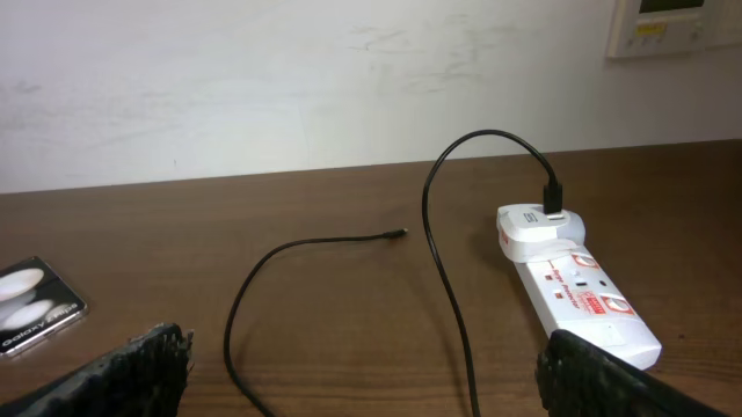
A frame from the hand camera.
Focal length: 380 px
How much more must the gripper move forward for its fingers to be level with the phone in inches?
9 inches
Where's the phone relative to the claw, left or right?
left
